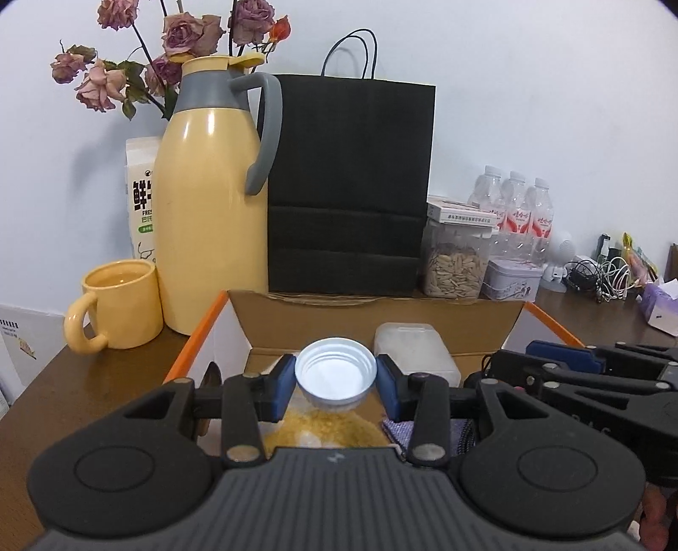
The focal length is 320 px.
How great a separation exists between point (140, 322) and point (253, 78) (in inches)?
10.99

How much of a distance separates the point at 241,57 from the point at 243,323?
10.74 inches

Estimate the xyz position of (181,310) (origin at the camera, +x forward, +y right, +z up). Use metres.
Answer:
(0.321, -0.172, -0.031)

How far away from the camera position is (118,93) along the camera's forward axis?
0.28m

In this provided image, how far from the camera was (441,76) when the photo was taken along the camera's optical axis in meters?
0.47

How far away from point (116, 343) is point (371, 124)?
1.405 feet

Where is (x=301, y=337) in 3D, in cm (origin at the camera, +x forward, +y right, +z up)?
(31.0, -3.5, -5.3)

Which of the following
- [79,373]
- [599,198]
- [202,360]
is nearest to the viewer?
[202,360]

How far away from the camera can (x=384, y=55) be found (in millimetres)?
453

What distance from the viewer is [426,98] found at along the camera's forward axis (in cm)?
37.9

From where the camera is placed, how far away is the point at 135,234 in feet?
1.19

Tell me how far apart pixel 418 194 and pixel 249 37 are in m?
0.32

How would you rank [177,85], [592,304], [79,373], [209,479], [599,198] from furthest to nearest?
[599,198], [592,304], [177,85], [79,373], [209,479]

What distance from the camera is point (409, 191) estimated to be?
0.43 meters

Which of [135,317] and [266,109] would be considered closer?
[266,109]

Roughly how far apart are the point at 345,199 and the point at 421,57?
0.33 meters

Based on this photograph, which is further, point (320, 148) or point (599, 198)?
point (599, 198)

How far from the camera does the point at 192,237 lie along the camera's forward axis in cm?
29.5

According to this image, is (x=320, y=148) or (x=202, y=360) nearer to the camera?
(x=202, y=360)

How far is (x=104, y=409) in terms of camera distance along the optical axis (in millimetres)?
206

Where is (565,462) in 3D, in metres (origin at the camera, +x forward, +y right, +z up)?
(0.046, 0.049, -0.038)

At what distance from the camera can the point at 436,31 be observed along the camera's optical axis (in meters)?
0.43

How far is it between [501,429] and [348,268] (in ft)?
1.35
